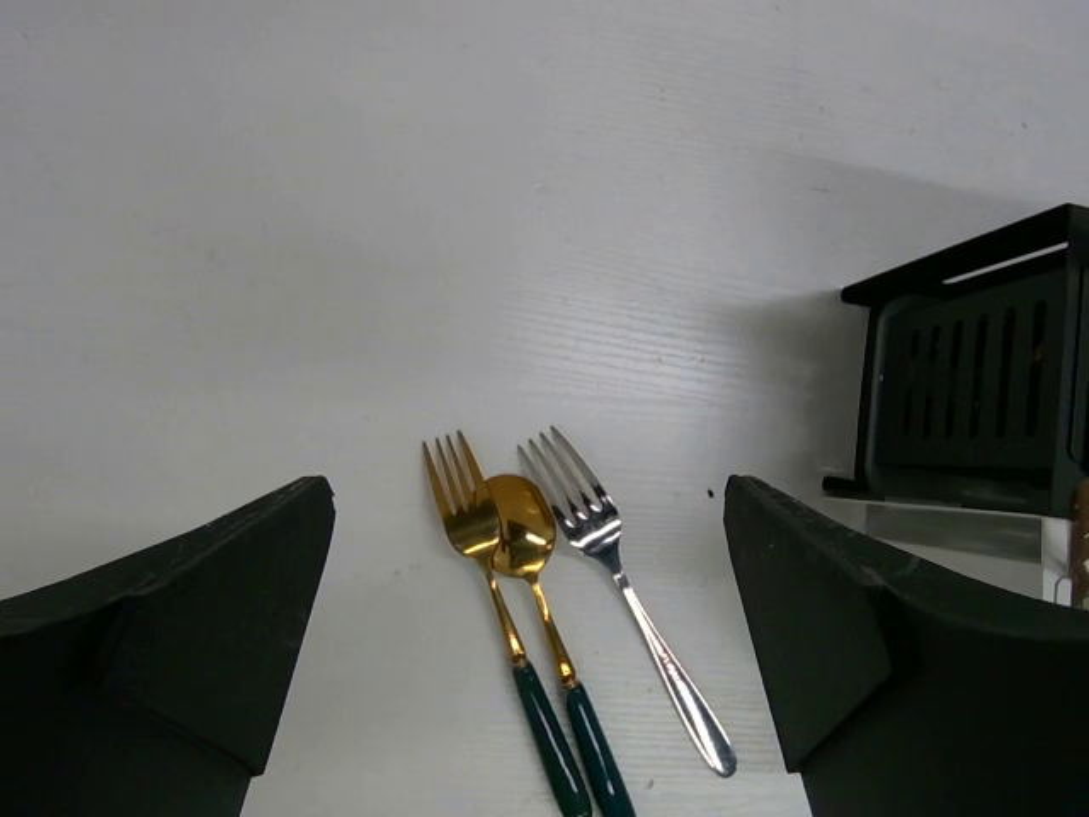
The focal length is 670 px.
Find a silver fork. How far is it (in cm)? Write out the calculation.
Position in the image: (591, 518)
Endpoints: (541, 435), (734, 768)
Apparent span = sqrt((734 - 541)^2 + (768 - 435)^2) = 385 px
True span: about 18.8 cm
Depth = focal length * true span / apparent span = 670 * 18.8 / 385 = 32.7 cm
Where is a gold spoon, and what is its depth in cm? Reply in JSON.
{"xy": [528, 523], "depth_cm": 30.2}
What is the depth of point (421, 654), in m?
0.30
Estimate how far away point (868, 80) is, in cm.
35.7
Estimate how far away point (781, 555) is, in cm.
11.4
